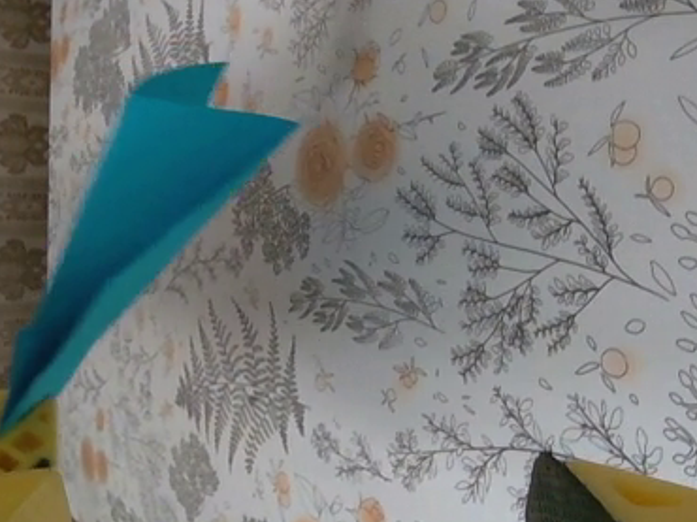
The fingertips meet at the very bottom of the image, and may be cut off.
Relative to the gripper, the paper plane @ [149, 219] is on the left.
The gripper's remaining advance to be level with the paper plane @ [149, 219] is 170 mm.
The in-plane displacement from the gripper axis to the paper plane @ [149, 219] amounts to 52 mm to the left and 41 mm down.
